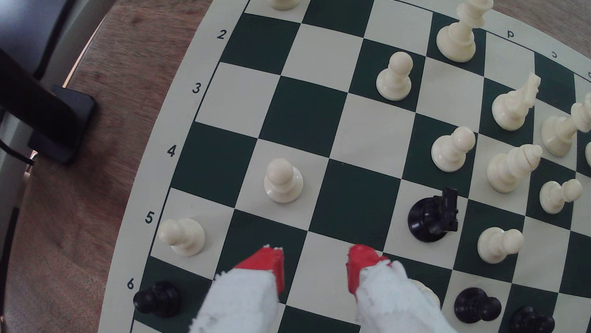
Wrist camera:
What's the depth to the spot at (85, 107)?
I'd say 21.1 cm.
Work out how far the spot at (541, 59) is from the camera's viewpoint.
20.8 cm or so.
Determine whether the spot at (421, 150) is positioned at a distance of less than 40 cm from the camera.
Yes
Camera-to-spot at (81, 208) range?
19.9 cm, roughly.
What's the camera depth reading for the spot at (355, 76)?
Close to 20.8 cm.
